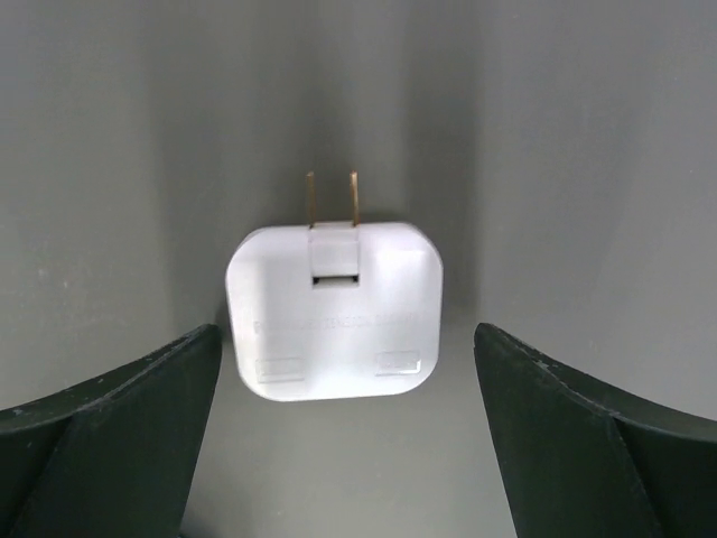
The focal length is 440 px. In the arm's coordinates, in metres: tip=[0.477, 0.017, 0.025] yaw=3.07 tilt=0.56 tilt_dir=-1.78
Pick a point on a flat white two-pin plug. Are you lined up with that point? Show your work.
Flat white two-pin plug: at (334, 312)
Where the gripper would land: (347, 332)
Offset right in the picture ~ -0.005 m
Offset up in the picture ~ 0.013 m
Picture right, in the arm's axes = (cos(yaw), sin(yaw)) = (cos(3.07), sin(3.07)) = (-0.997, 0.072)
Picture up, in the arm's axes = (-sin(yaw), cos(yaw)) = (-0.072, -0.997)
Move = offset right * picture right + offset up * picture up = -0.005 * (-0.997, 0.072) + 0.013 * (-0.072, -0.997) = (0.004, -0.013) m
New position = tip + move = (0.477, 0.017) + (0.004, -0.013) = (0.481, 0.004) m
Distance to move = sqrt(0.004**2 + (-0.013)**2) = 0.014 m
Lined up (within 0.02 m)? 0.014 < 0.02, so yes
